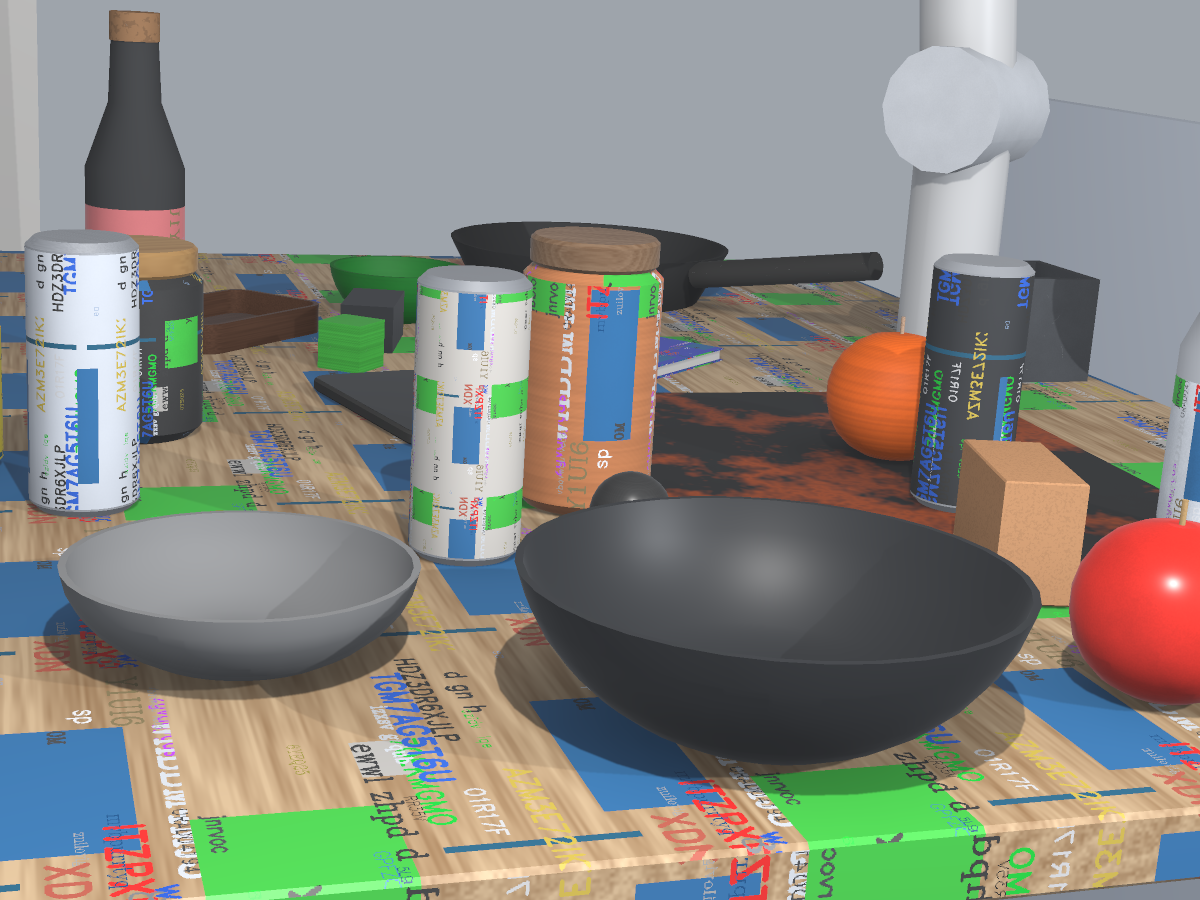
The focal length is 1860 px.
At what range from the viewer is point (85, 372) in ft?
2.891

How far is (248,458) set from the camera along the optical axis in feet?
3.364

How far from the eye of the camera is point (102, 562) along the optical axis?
0.754m

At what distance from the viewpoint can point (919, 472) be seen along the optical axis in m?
1.004

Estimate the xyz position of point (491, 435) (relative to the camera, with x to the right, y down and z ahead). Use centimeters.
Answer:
(-4.9, -0.7, 84.8)

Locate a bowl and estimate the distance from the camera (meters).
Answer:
(774, 609), 0.771 meters

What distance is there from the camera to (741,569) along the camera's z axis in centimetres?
77.9

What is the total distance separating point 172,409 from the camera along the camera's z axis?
1039 mm

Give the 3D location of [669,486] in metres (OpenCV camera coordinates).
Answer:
(0.038, 0.020, 1.016)

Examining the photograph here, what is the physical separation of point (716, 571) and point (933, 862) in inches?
7.39

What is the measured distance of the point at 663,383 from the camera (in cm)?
127.7

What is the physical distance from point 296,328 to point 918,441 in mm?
531

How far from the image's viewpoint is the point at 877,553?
76.9 centimetres

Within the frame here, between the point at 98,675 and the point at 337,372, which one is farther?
the point at 337,372

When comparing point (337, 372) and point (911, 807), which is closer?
point (911, 807)

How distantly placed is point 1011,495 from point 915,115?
1.350 feet

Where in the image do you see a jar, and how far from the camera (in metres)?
(590, 361), 0.924 metres

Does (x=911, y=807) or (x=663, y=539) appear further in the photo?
(x=663, y=539)

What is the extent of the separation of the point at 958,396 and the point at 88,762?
1.701 feet
